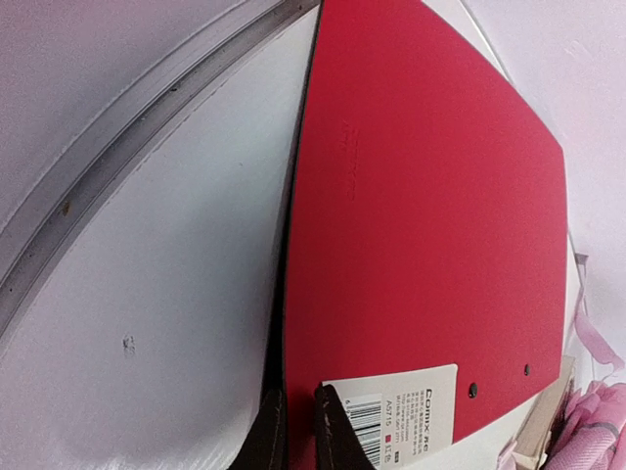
Prompt: What distance separates pixel (93, 144) from the camera (cm)?
Response: 8.1 cm

Prompt: Give me the difference in range between pixel (503, 151) and pixel (161, 85), the first being farther. Answer in cm.
Response: 9.1 cm

Prompt: What's the 3D distance pixel (503, 151) to pixel (554, 340) (cm)?
Response: 17.6 cm

Prompt: Guess how far pixel (554, 340) is from the lens. Answer in cm.
Response: 22.2 cm

Prompt: Between pixel (432, 248) and pixel (560, 318), what's closest to the camera?
Response: Pixel (432, 248)

Prompt: Pixel (560, 318) is how far from pixel (161, 85) (cm)?
Response: 33.7 cm

Prompt: I want to know how far pixel (390, 39) is from pixel (432, 248). Answer in cm.
Response: 10.0 cm

Prompt: does pixel (390, 39) exceed 7 cm in distance from the camera
Response: Yes

